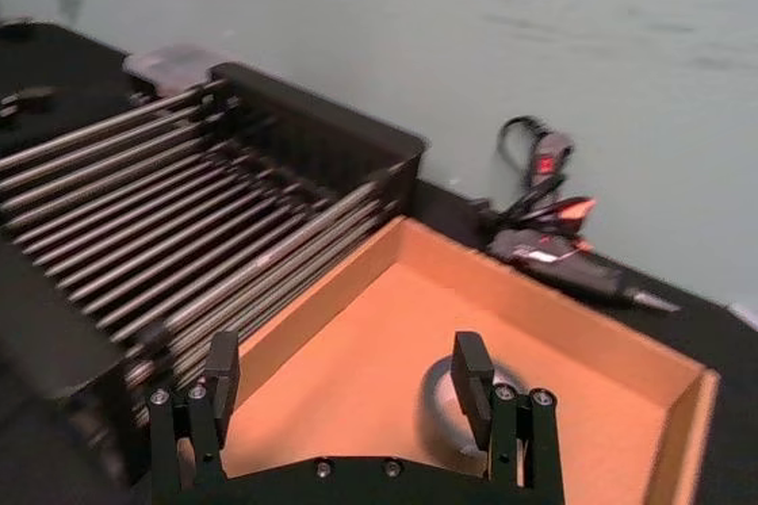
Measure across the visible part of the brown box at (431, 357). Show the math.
True span: about 24.5 cm
Endpoints: (248, 341), (716, 382)
Apparent span = sqrt((716 - 248)^2 + (382 - 341)^2) = 470 px
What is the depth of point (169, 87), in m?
0.54
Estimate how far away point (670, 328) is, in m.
0.36
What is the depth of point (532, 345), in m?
0.34
